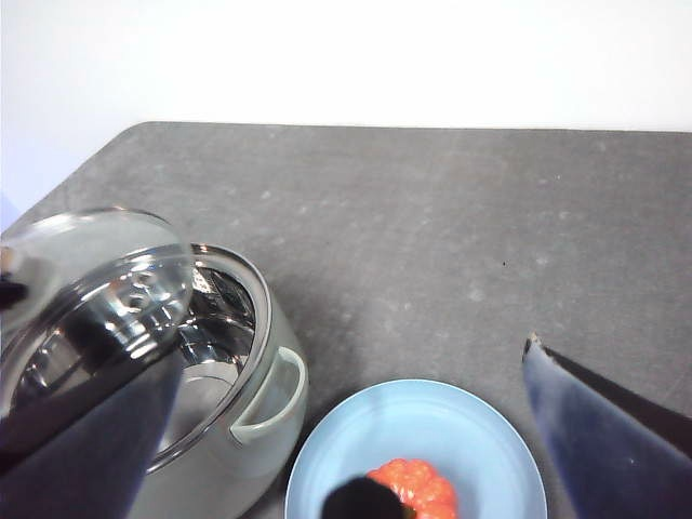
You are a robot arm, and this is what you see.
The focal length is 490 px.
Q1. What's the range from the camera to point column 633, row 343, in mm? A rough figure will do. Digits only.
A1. 455

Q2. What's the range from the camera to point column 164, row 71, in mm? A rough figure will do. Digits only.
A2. 906

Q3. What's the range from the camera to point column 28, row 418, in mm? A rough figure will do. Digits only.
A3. 85

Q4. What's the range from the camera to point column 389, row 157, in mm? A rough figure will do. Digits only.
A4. 753

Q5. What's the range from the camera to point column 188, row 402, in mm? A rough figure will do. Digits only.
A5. 496

